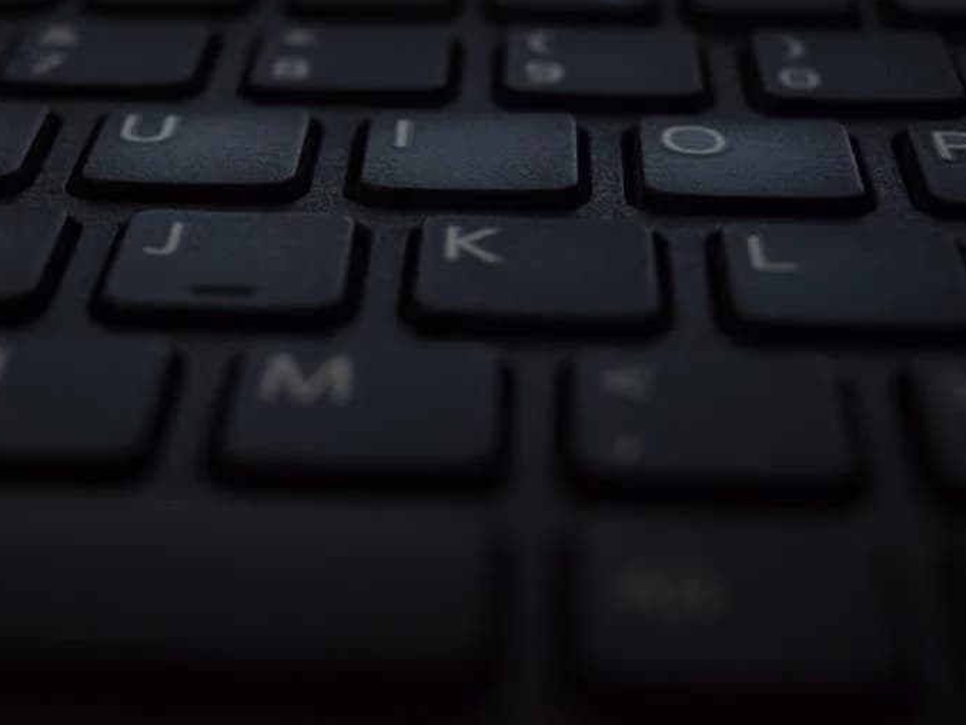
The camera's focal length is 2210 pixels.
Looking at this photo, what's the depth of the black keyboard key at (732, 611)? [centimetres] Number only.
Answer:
10.5
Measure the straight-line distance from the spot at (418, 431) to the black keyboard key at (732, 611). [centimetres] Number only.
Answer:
1.9
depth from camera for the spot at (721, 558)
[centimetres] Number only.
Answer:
10.8
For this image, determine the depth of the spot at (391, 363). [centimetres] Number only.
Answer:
11.9
